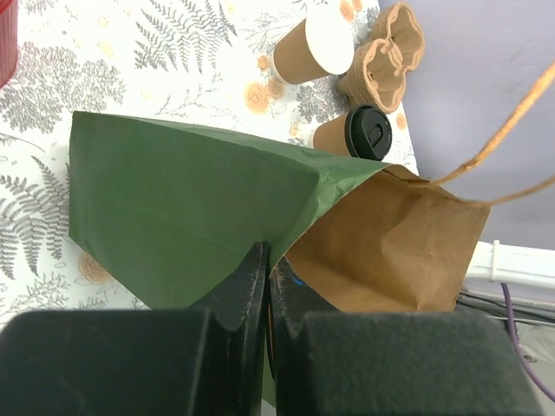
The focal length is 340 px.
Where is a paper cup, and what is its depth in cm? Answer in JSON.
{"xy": [316, 49], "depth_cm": 42.2}
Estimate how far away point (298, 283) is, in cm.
9.7
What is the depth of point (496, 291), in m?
0.74
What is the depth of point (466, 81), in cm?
63.8
